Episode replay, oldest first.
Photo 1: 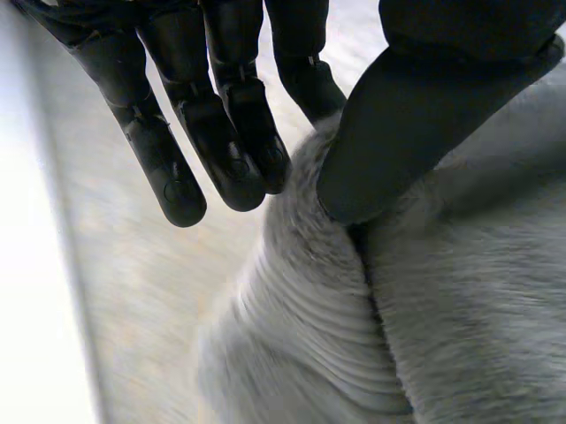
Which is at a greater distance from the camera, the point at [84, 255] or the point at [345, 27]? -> point at [345, 27]
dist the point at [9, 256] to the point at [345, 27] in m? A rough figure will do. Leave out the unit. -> 0.89
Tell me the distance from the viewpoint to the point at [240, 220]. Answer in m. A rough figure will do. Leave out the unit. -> 0.69
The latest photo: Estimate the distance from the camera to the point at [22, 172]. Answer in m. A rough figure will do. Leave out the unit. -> 0.71
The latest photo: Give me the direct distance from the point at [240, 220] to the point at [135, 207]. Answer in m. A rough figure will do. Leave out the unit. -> 0.24
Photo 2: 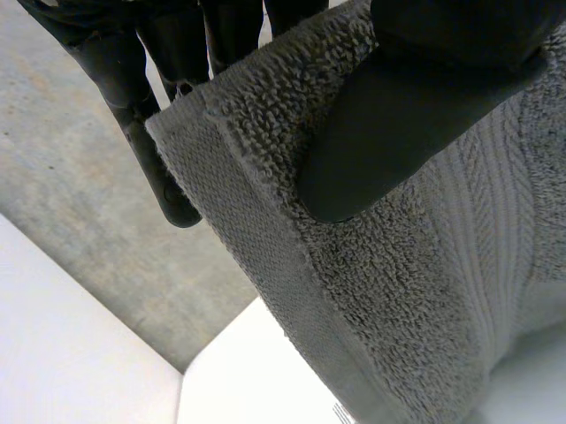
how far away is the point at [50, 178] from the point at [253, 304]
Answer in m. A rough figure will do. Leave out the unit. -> 0.47
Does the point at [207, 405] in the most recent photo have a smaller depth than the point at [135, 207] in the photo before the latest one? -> Yes
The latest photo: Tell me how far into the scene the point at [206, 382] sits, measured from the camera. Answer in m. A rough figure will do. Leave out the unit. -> 0.61
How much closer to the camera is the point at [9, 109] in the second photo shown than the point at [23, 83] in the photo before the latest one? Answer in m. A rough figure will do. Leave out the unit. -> 0.20
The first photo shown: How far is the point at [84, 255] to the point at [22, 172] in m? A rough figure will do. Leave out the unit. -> 0.21
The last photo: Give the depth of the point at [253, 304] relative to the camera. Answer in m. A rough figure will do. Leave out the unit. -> 0.74
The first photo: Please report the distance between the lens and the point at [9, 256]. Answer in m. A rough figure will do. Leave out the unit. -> 0.60
